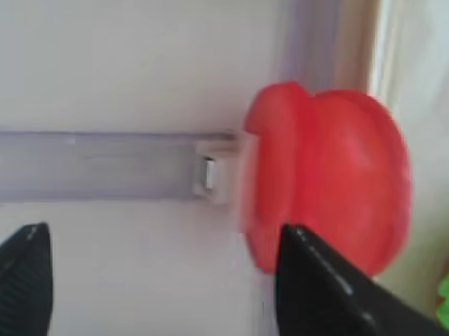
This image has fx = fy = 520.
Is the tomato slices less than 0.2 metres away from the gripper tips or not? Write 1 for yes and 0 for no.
1
